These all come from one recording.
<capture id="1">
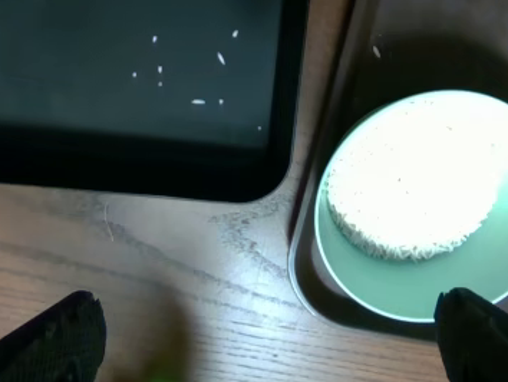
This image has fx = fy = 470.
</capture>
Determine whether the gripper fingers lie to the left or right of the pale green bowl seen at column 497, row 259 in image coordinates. Left.
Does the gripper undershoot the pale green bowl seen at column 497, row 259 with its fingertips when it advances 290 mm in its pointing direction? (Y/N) N.
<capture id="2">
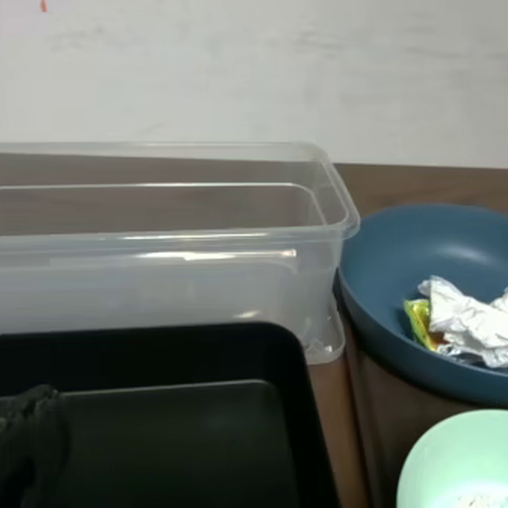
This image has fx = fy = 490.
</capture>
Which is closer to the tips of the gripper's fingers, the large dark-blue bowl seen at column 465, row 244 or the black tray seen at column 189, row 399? The black tray.
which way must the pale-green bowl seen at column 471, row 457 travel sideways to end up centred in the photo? Left.
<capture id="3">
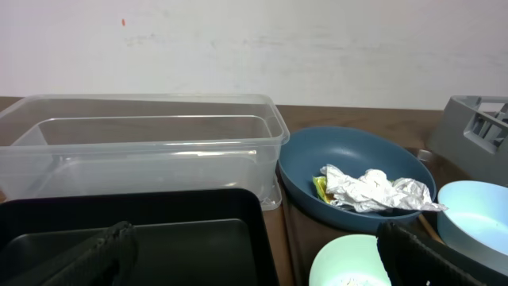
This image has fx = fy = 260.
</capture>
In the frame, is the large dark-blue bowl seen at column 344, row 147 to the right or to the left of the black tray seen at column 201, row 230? Right.
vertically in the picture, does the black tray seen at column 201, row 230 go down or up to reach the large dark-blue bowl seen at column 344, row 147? Up.
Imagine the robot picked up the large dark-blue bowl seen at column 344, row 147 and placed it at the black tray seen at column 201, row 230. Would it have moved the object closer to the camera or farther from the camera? Closer.
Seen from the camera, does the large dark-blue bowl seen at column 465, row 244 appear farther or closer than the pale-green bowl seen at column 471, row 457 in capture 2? Farther.
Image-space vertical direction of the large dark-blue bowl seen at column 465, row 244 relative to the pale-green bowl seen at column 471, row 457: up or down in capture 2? Up.
